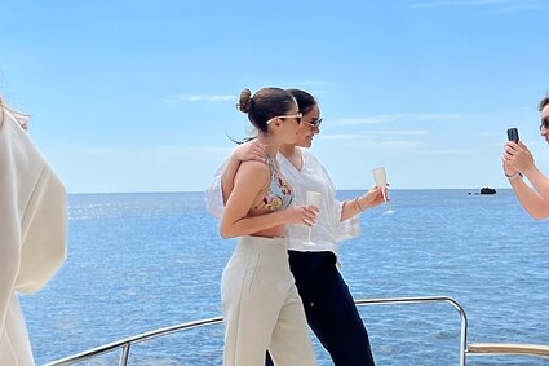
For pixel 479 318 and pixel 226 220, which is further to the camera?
pixel 479 318

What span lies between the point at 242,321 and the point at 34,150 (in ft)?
4.60

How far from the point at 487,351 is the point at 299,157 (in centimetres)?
101

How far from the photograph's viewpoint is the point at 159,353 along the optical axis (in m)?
2.88

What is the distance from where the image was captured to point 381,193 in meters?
3.24

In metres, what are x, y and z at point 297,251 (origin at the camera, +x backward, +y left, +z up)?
(-2.79, -0.08, -0.23)

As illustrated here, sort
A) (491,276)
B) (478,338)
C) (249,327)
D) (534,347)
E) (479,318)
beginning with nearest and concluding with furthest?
(249,327) → (534,347) → (478,338) → (479,318) → (491,276)

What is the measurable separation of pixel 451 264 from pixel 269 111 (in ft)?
126

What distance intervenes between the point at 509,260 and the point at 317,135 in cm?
4159

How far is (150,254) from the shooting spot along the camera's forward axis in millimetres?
52621

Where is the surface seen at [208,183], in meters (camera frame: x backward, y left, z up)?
(-2.96, 0.24, 0.00)

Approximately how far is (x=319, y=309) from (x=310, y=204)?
36 cm

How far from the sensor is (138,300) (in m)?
35.3

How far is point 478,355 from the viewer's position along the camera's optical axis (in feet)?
10.1

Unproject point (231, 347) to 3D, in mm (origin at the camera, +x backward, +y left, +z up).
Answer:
(-2512, 131, -502)

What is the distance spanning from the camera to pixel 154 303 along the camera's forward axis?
3492 cm

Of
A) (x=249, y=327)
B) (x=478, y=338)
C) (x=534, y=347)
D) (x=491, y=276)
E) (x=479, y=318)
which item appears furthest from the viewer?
(x=491, y=276)

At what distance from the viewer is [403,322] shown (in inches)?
194

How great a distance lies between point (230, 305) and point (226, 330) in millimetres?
76

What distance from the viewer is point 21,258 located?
3.97ft

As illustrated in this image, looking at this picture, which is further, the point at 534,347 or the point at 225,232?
the point at 534,347

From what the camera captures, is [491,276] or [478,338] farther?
[491,276]

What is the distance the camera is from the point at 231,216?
101 inches
